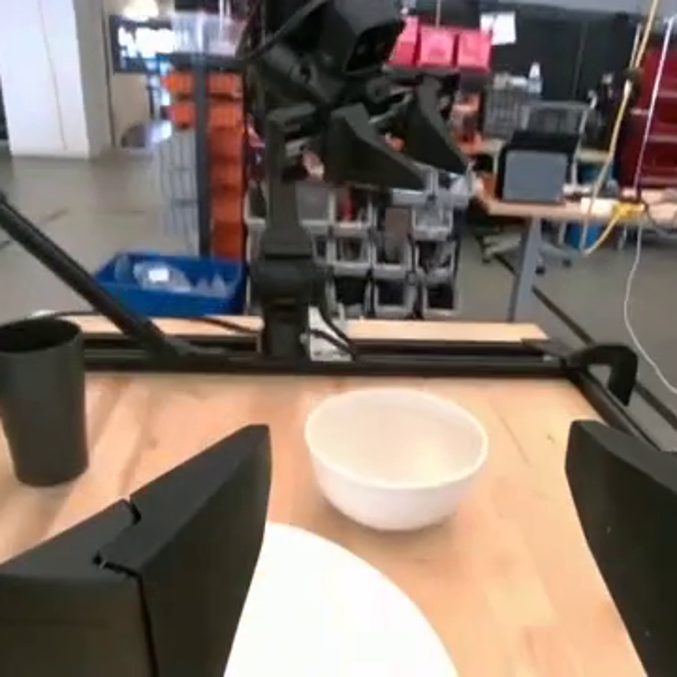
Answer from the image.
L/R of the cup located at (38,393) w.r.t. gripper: left
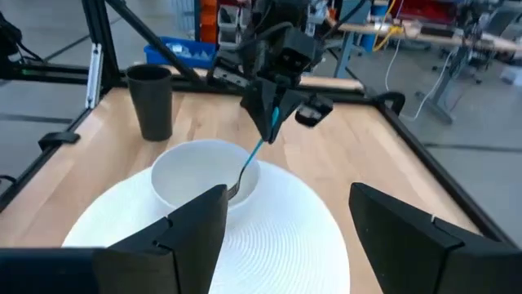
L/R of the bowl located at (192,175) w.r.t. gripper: left
